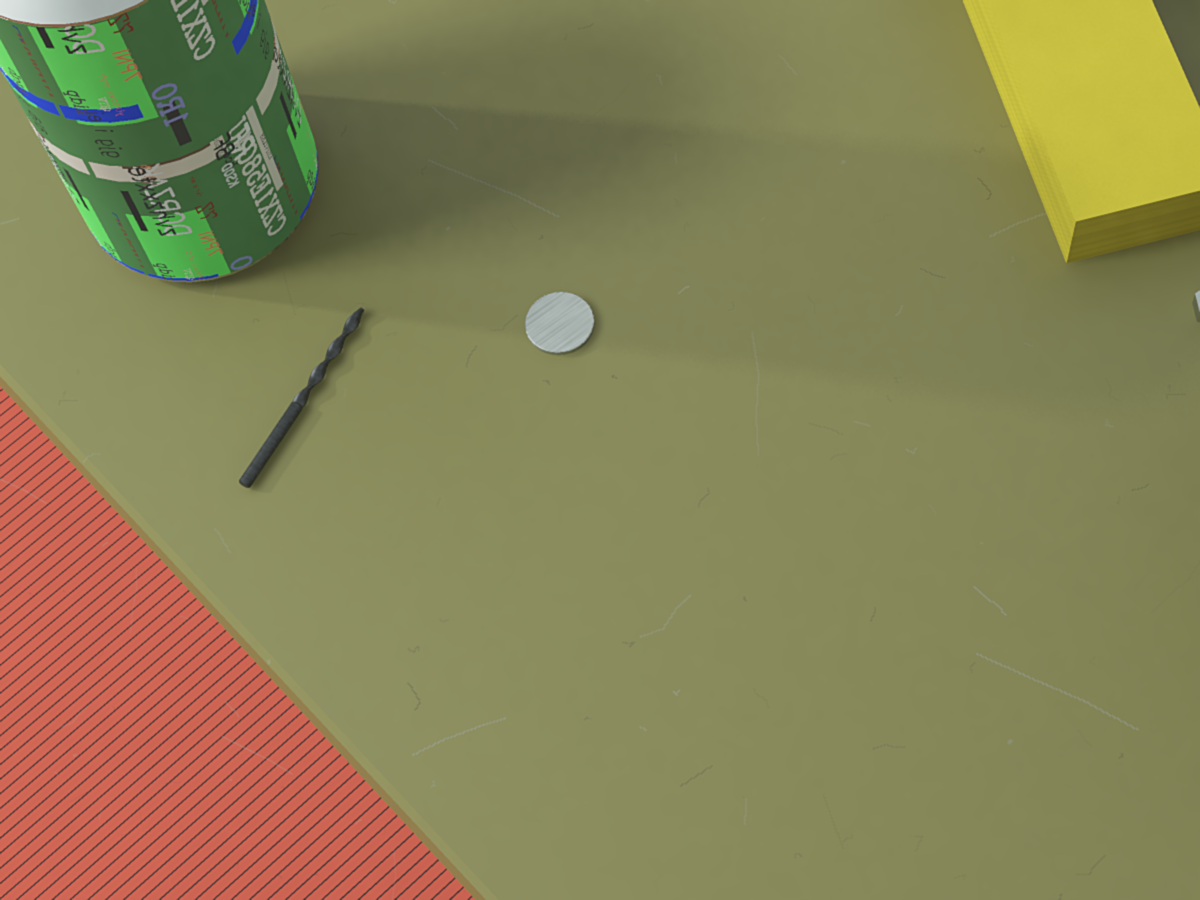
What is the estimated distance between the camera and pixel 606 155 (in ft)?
1.951

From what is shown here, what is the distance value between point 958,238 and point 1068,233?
3.0cm

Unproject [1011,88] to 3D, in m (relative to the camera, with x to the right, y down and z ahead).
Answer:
(0.110, -0.097, 0.579)

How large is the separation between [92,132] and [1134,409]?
0.267 meters

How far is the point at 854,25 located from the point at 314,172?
15.6 centimetres

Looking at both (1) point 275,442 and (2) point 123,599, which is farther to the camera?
(2) point 123,599

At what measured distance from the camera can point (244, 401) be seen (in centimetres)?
57.0

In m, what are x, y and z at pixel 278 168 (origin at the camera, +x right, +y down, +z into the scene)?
(-0.084, -0.073, 0.563)

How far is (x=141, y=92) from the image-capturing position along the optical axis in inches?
19.94

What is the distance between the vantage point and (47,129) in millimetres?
529

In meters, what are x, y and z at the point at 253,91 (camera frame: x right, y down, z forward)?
(-0.086, -0.089, 0.535)

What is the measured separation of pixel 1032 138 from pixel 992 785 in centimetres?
17.4

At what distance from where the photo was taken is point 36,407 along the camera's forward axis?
0.575 metres

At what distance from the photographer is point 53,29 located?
1.583ft

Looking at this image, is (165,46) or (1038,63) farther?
(1038,63)

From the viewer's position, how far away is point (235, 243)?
0.572 meters

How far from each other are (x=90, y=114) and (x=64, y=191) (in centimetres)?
9.6

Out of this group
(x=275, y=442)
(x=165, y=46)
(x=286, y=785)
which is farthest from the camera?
(x=286, y=785)

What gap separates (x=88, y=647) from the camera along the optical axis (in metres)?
1.555

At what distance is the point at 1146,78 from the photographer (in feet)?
1.858

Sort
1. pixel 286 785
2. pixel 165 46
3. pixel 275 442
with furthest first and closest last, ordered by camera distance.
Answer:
pixel 286 785 → pixel 275 442 → pixel 165 46

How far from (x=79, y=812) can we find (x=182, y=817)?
7.3 centimetres
